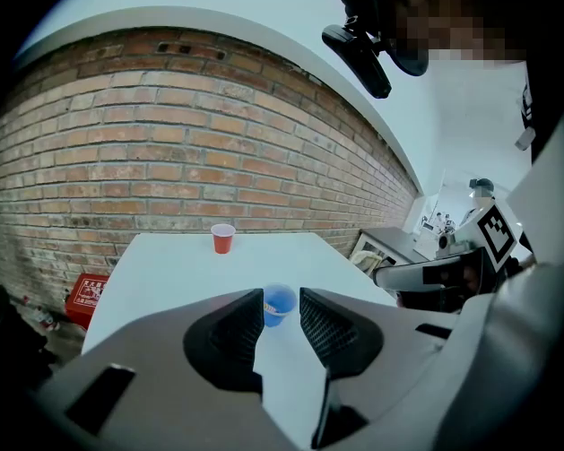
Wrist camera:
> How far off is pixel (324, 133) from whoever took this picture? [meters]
0.566m
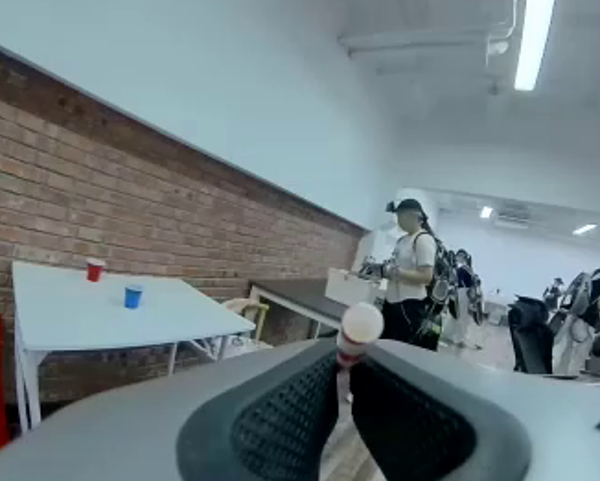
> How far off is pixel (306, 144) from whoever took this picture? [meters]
1.985m
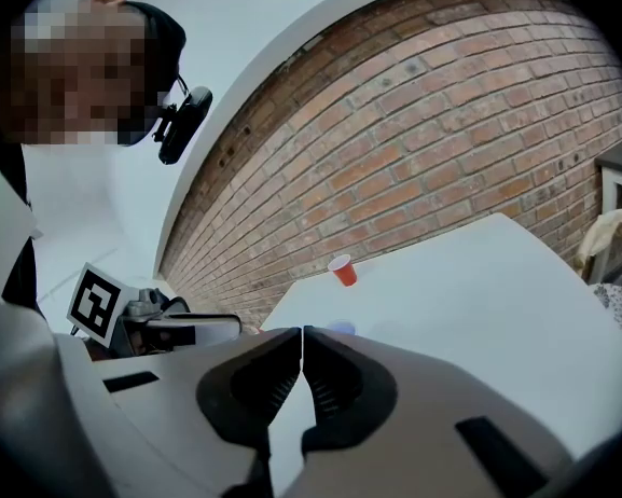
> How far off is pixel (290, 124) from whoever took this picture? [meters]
0.469m
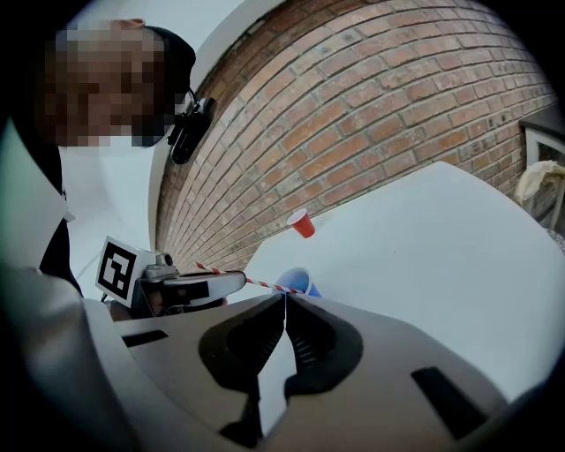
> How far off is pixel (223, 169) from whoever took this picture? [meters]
0.560m
